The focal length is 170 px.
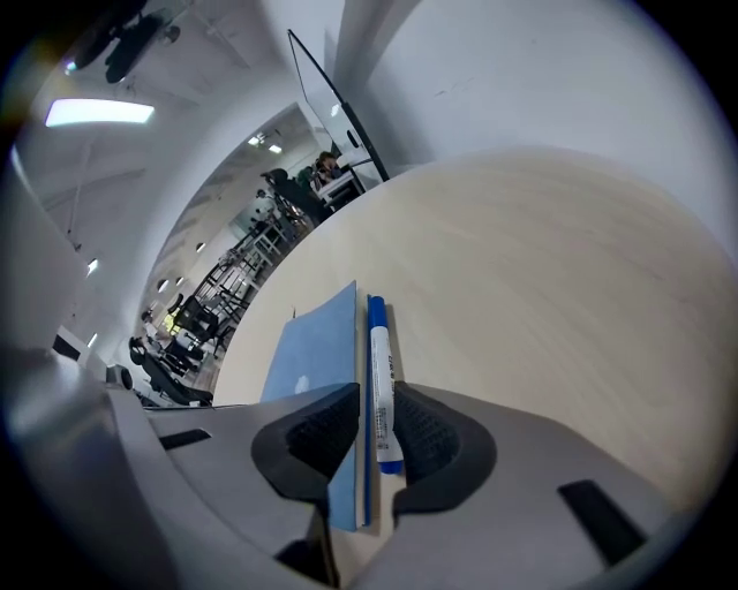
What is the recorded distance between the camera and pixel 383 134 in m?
1.172

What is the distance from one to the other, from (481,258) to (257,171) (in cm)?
606.4

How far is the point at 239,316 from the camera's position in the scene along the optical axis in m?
2.716

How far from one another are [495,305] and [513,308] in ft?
0.047

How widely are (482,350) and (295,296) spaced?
12.17 inches

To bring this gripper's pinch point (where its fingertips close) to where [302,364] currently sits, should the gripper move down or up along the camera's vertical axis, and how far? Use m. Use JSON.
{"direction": "down", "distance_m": 0.025}

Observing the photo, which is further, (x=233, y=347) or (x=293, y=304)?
(x=233, y=347)

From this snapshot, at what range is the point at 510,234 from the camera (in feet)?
0.508

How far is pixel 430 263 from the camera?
0.624ft

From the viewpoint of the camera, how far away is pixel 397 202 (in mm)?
388

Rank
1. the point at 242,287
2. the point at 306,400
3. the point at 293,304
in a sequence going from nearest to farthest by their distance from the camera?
the point at 306,400
the point at 293,304
the point at 242,287

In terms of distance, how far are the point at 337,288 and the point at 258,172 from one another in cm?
592.2

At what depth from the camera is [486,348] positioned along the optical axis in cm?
10.6

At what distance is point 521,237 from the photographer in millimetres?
144

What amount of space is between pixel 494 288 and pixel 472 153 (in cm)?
56.3

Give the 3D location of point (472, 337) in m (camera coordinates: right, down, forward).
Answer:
(0.073, 0.031, 0.117)

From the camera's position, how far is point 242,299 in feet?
10.731

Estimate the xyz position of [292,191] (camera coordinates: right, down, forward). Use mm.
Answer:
(-715, -917, 1346)

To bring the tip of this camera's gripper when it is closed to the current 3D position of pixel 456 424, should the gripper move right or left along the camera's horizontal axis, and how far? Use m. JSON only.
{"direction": "right", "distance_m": 0.039}

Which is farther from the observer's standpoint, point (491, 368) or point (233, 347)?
point (233, 347)

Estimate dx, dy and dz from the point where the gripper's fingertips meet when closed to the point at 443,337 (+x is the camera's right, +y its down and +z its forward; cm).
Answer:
(6.2, -2.0, 2.2)

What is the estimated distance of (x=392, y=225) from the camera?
0.307 m

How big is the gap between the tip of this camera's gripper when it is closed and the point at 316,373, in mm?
77

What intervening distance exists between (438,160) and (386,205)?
345 millimetres

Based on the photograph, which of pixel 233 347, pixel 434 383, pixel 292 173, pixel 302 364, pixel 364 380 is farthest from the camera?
pixel 292 173

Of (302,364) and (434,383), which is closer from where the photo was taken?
(434,383)

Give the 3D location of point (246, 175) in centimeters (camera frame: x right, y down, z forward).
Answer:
(-357.5, -336.8, 372.4)
